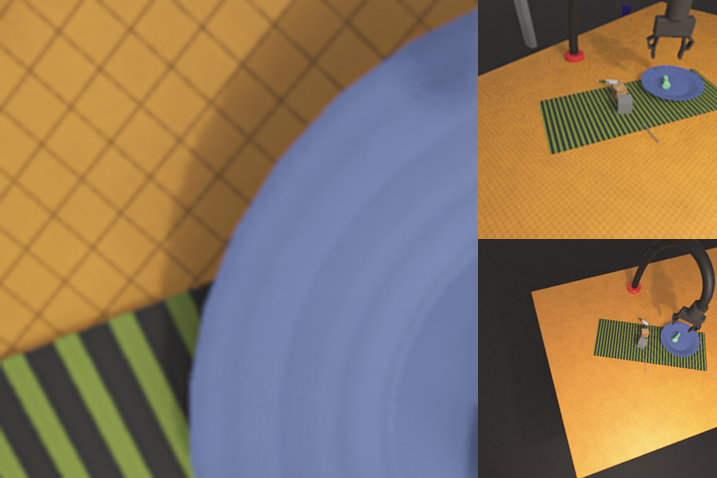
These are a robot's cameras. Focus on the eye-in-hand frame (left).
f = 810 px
- Report the point-to-point distance between the surface at (67,119) and the surface at (231,413). Report lengths in centimetres. Just the number.
= 8
- the depth at the surface at (67,119)? Report lengths in centimetres. Just the number.
= 23
- Let me know whether the surface at (309,228) is farther from the camera than 8 centimeters. Reply YES or NO.
= YES.
- What's the z-distance of the surface at (231,413) from the camera? Report lengths in centimetres. Just the number.
= 20
